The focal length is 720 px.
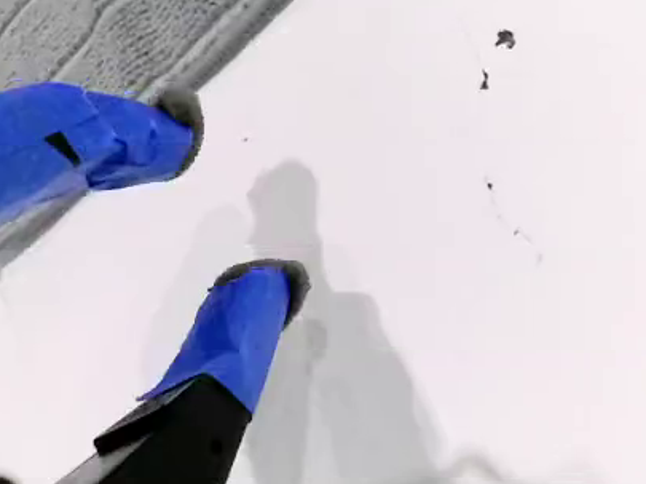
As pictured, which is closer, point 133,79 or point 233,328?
point 233,328

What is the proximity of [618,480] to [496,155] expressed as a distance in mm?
56

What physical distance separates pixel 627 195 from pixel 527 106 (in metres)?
0.022

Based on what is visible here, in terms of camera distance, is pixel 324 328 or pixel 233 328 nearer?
pixel 233 328

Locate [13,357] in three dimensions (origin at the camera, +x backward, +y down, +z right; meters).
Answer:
(-0.205, 0.032, -0.086)

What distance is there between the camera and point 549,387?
12.3 centimetres

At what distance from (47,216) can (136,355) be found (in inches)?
1.85

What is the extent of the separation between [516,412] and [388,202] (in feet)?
0.144

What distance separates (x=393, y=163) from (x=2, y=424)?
0.143m

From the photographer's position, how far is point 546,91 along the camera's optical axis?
0.119 meters

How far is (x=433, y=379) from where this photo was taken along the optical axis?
0.442 feet

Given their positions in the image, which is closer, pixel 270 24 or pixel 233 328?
pixel 233 328

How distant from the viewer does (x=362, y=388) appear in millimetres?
143

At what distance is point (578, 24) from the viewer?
0.115m

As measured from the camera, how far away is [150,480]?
0.273ft

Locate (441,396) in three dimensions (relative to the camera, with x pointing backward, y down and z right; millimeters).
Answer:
(-134, 28, 22)

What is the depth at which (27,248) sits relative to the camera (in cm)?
19.9

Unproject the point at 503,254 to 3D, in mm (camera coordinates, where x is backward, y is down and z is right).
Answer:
(-125, 2, 31)

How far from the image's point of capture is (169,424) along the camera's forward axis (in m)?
0.089

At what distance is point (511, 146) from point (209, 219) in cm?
7.1

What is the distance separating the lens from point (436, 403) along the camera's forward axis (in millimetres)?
135
